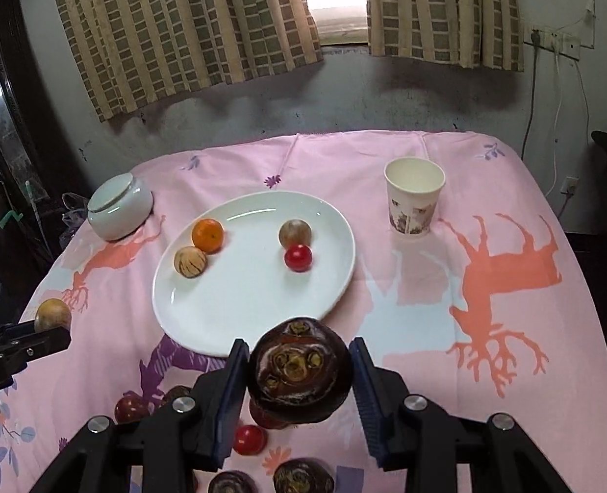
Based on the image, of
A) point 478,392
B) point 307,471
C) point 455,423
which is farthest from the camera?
point 478,392

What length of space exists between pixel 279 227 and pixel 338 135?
265mm

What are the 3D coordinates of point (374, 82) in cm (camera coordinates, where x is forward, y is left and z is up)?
(87.9, -23.3, 54.9)

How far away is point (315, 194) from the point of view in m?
0.457

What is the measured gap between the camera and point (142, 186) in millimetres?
513

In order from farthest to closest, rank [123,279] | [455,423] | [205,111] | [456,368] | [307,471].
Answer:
[205,111] → [123,279] → [456,368] → [307,471] → [455,423]

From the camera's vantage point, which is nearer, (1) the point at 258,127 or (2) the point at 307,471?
(2) the point at 307,471

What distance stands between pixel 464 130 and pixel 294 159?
75.6cm

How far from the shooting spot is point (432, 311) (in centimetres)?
28.7

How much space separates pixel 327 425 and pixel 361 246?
21.7 centimetres

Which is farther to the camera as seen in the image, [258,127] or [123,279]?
[258,127]

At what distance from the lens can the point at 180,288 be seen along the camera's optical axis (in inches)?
14.67

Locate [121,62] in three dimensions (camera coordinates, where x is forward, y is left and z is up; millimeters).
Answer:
(788, 645, 680)

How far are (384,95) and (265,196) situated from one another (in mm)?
720

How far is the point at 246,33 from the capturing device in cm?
72.5

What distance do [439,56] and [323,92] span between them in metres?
0.421

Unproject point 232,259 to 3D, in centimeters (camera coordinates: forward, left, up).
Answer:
(39.6, 9.5, -1.7)

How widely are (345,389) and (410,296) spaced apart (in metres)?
0.227

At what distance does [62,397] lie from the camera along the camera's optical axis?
0.279 metres

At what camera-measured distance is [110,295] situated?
401 mm

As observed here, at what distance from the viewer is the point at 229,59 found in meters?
0.719

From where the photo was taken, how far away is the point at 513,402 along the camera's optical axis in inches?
7.75

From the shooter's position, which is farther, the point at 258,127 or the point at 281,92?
the point at 258,127
